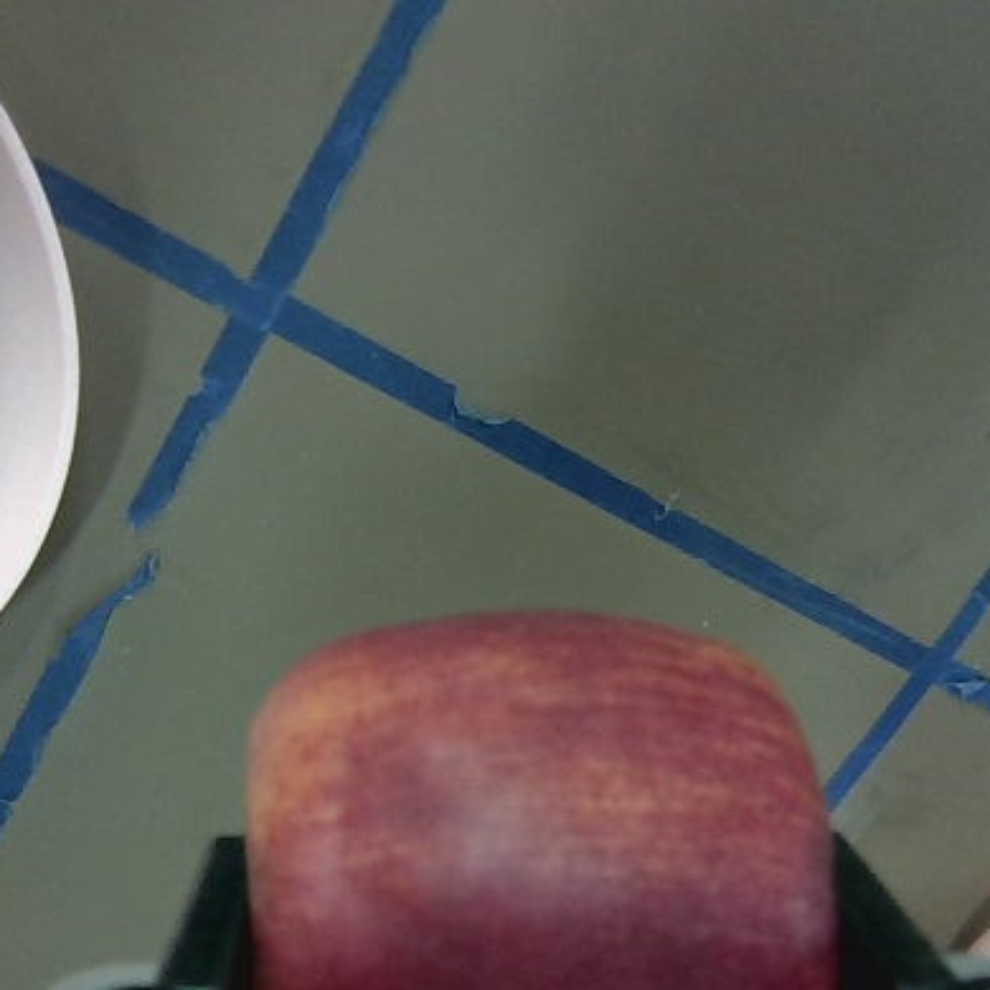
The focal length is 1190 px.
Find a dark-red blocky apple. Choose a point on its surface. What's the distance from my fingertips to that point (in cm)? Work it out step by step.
Where the fingertips would meet: at (524, 893), depth: about 15.9 cm
Dark-red blocky apple: at (547, 912), depth: about 12.1 cm
Forward = object depth - fingertip depth = 12.1 - 15.9 = -3.8 cm
Right of the fingertips: about 0.0 cm
Down from the fingertips: about -0.7 cm
Total distance = sqrt(forward^2 + right^2 + down^2) = sqrt((-3.8)^2 + 0.0^2 + (-0.7)^2) = 3.9 cm
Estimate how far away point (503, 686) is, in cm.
13.5
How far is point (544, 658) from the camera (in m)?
0.14
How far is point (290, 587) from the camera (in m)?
0.31
